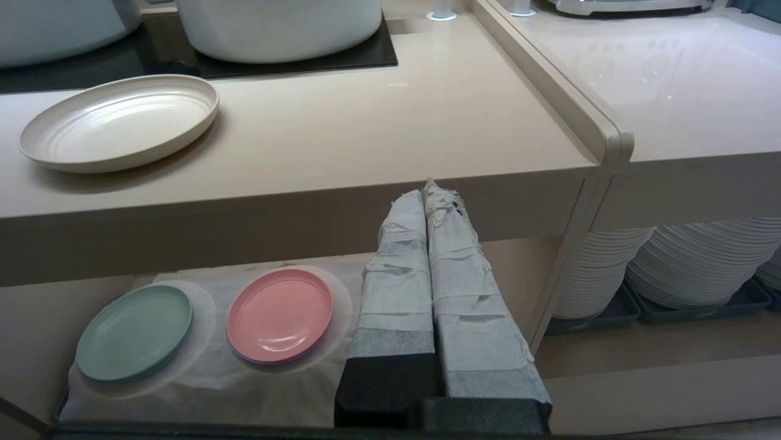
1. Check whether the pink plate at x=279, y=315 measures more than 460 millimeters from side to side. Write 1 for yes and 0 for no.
0
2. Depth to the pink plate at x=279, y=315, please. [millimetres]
730
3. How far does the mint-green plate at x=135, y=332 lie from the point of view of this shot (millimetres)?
721
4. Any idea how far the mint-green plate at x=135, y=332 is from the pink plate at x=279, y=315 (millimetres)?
270
